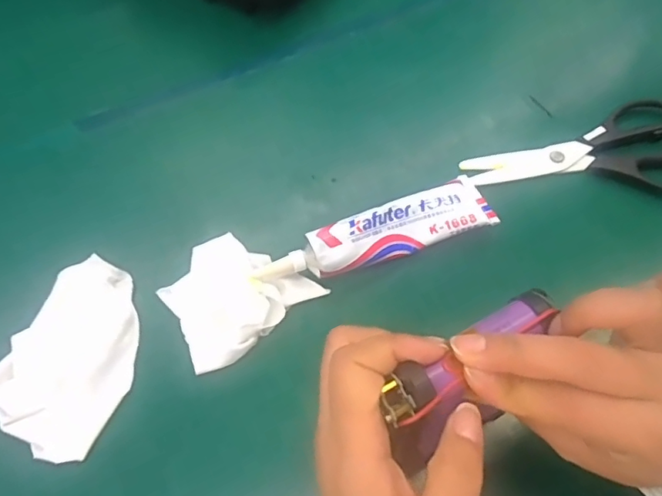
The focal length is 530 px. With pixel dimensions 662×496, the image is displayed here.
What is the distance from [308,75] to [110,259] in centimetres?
22.4

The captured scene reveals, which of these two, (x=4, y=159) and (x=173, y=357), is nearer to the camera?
(x=173, y=357)

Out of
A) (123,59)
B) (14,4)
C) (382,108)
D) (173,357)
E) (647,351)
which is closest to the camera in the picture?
(647,351)

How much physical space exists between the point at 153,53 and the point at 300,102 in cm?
15.2

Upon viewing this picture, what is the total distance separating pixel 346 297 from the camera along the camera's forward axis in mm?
365

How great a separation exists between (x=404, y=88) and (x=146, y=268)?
25.9 cm

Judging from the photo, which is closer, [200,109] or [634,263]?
[634,263]

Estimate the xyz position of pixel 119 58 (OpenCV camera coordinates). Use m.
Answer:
(-0.190, -0.172, 0.495)

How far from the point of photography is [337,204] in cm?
40.1

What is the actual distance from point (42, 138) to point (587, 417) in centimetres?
43.8

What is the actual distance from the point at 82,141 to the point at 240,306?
0.207m

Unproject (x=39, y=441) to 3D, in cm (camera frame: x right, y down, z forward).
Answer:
(-17.0, 11.4, 32.4)

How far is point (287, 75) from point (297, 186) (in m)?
0.119

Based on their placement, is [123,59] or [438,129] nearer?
[438,129]

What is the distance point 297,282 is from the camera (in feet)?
1.190

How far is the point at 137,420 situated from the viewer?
32.7 cm

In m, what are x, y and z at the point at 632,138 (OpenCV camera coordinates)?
(0.241, -0.088, 0.407)

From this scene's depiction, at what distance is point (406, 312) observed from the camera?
0.374 metres

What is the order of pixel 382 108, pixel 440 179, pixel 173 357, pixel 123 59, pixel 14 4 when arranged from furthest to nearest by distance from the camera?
pixel 14 4 → pixel 123 59 → pixel 382 108 → pixel 440 179 → pixel 173 357

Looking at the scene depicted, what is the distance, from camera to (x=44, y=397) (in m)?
0.335

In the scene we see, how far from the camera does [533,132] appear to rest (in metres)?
0.419

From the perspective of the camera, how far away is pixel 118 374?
1.122ft

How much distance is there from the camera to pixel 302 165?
1.380ft
